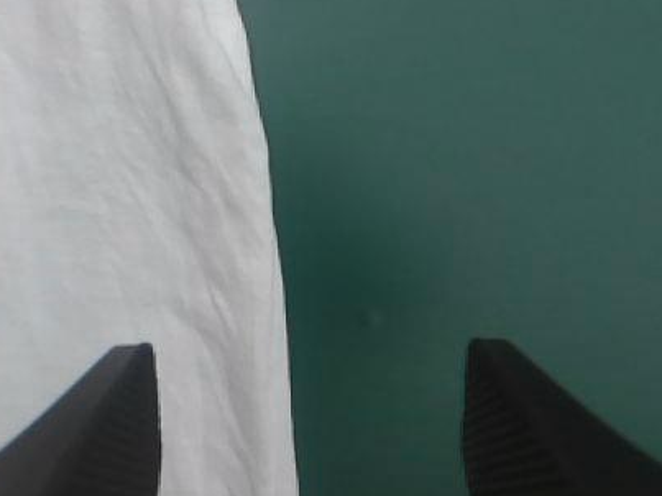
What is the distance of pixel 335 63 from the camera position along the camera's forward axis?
0.23 meters

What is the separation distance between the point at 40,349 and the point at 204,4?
0.350ft

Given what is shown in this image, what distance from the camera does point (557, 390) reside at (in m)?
0.10

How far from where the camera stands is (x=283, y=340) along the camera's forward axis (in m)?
0.23

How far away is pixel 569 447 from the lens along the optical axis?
0.09 meters

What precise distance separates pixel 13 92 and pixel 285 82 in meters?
0.07

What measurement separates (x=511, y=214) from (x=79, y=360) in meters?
0.13

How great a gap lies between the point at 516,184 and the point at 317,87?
64 mm

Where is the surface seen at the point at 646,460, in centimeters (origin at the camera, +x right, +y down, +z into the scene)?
(3.3, 2.2, 8.9)

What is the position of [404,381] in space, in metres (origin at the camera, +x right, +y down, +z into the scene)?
(0.021, 0.038, 0.237)

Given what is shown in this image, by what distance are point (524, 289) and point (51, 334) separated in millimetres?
135

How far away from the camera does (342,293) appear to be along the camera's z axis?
23.4 centimetres

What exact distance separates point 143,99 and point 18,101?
0.03m

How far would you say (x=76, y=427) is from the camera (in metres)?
0.09

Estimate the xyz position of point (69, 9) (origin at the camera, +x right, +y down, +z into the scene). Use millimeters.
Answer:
(-71, -65, 214)

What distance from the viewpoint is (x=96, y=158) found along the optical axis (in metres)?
0.22

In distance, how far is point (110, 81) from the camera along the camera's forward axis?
8.57 inches

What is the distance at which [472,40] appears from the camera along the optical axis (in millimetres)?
232
